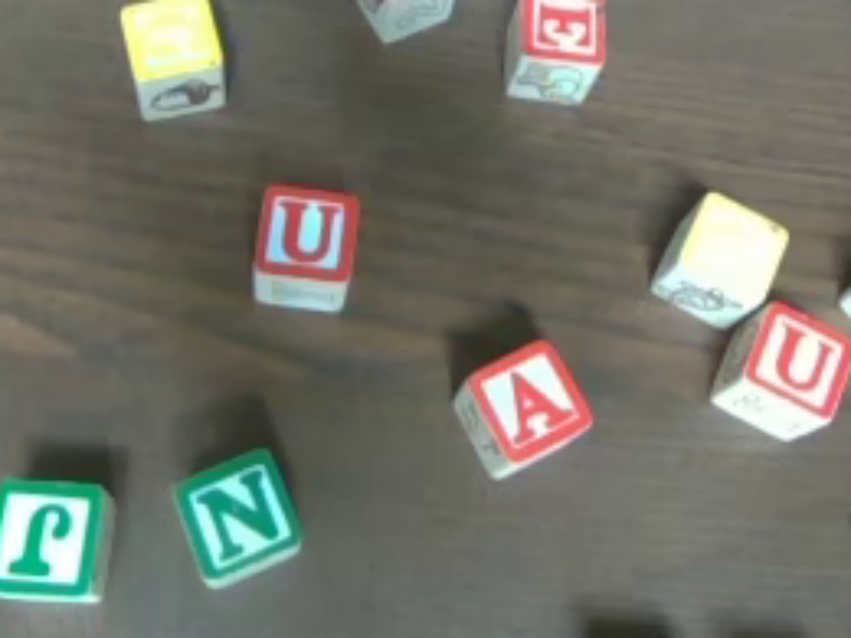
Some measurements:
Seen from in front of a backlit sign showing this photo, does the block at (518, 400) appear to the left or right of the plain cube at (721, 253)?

left

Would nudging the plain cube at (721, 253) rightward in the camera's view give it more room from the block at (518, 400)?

yes

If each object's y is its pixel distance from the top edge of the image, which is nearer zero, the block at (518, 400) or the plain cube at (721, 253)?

the plain cube

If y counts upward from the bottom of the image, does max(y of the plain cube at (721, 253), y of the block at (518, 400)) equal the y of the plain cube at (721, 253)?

yes

